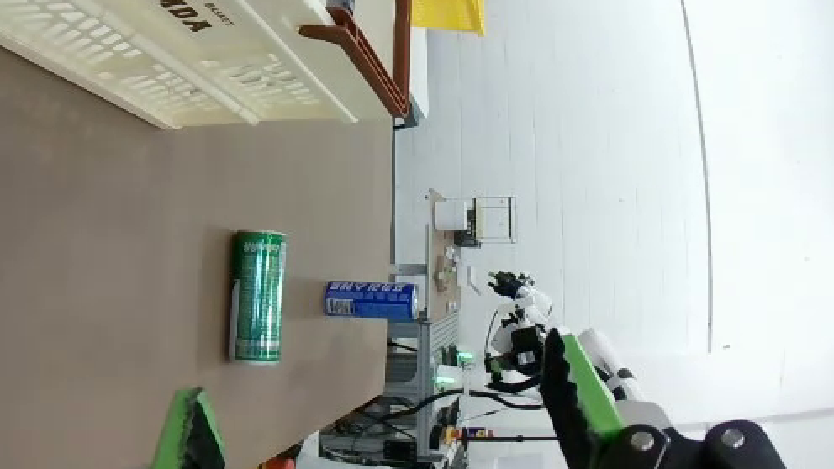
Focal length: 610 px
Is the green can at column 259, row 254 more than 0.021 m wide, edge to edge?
Yes.
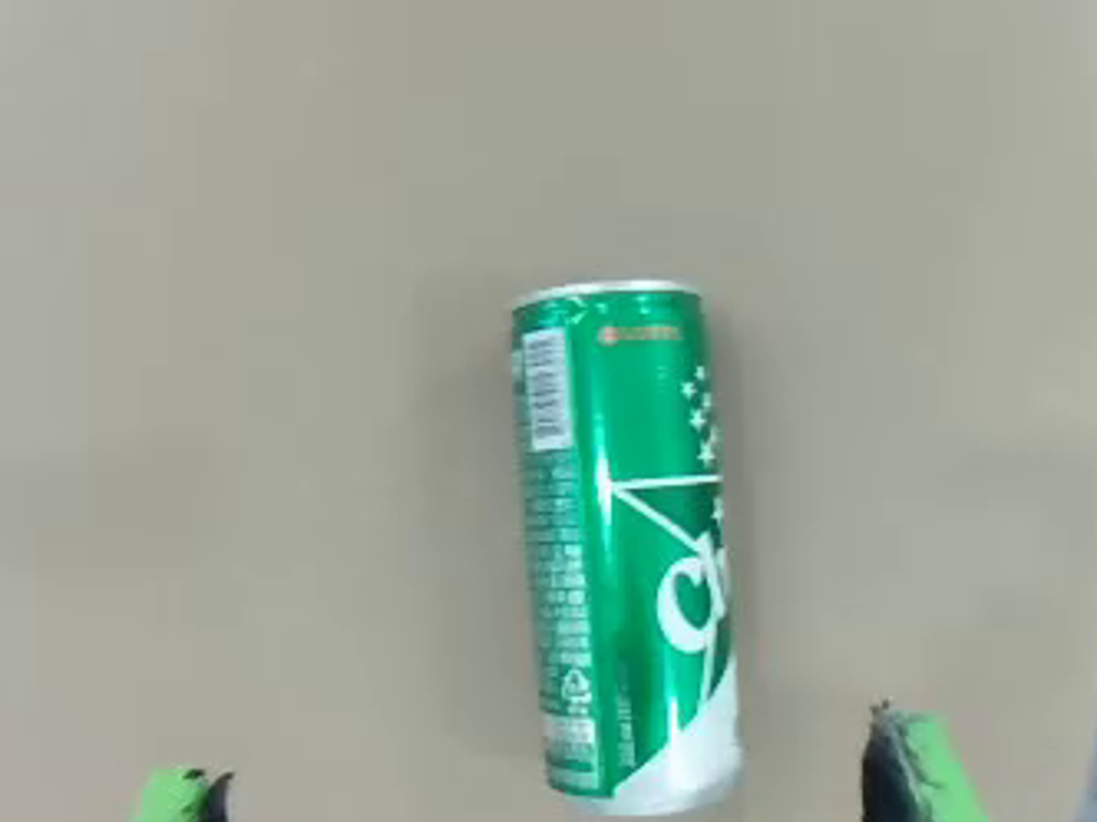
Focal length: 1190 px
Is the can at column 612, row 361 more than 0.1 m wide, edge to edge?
No.
